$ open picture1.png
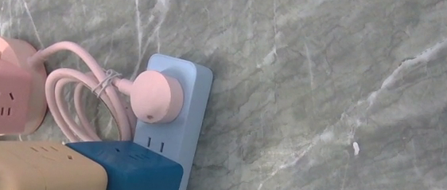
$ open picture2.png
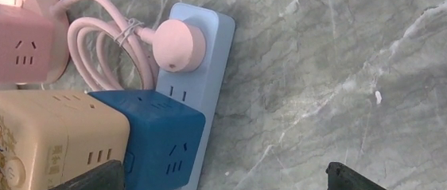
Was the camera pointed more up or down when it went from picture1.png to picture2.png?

down

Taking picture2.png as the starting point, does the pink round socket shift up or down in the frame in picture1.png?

down

